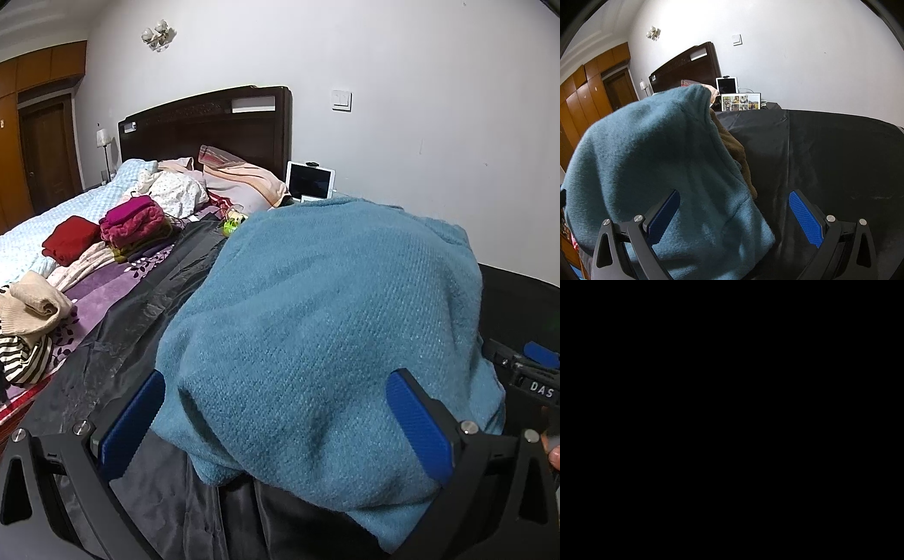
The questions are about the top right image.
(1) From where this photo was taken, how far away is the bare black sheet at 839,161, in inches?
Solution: roughly 9.8 inches
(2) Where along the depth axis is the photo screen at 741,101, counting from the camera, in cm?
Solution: roughly 88.2 centimetres
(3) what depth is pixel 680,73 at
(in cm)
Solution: roughly 142.5 centimetres
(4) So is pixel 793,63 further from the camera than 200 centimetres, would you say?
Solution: no
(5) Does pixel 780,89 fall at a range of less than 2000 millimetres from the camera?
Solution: yes
